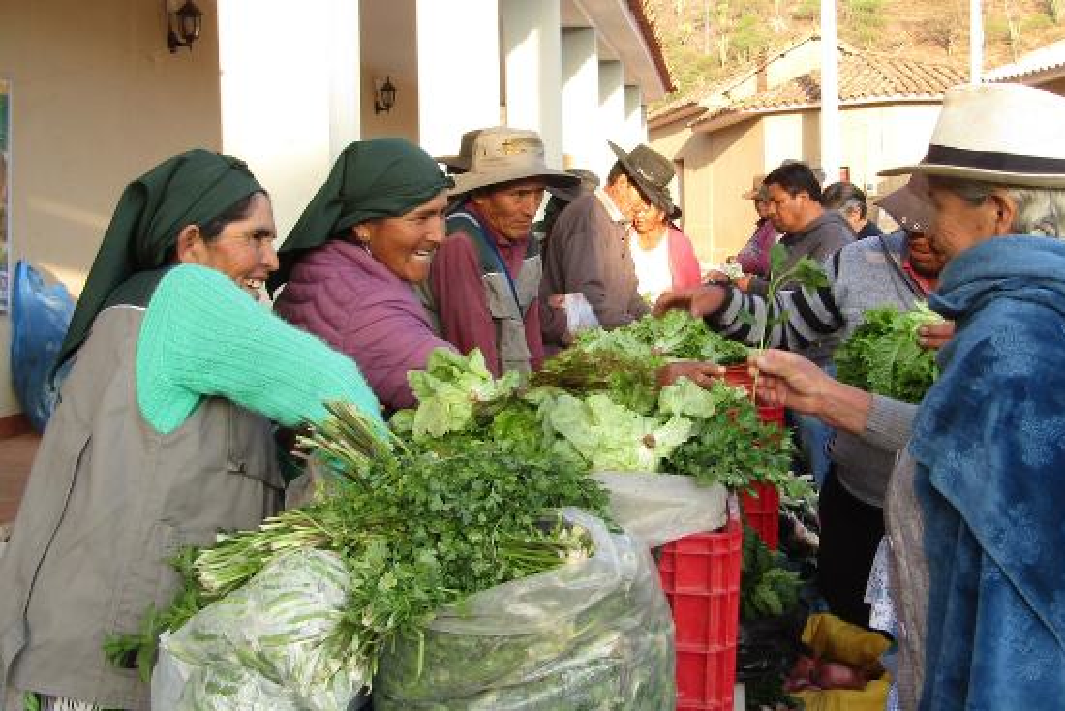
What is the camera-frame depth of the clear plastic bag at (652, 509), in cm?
234.0
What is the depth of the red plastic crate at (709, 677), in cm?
238.3
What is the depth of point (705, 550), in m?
2.349
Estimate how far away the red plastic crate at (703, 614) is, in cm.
235.9
